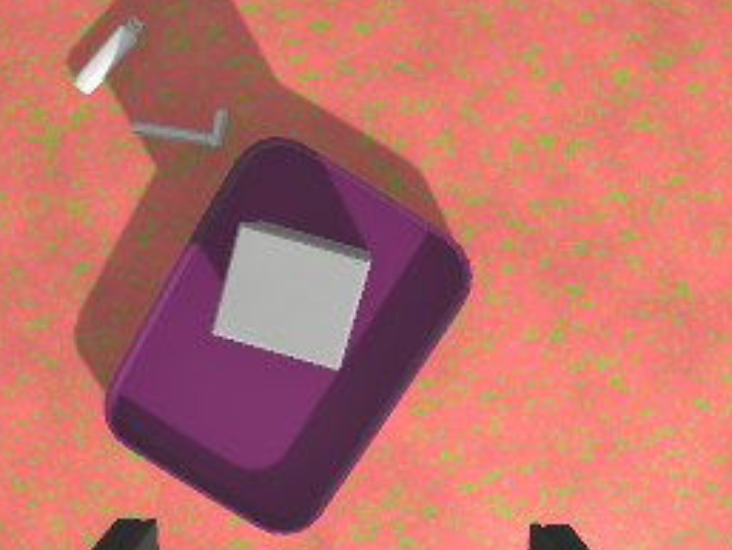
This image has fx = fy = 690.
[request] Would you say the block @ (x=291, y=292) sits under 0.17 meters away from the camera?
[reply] no
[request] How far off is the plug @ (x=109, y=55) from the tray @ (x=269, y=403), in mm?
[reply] 192 millimeters
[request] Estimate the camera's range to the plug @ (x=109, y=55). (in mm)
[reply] 316 millimeters
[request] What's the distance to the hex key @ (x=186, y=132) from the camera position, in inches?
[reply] 12.7 inches
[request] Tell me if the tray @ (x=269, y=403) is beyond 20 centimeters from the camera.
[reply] yes
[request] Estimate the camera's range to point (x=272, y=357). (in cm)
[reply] 33.5 centimeters
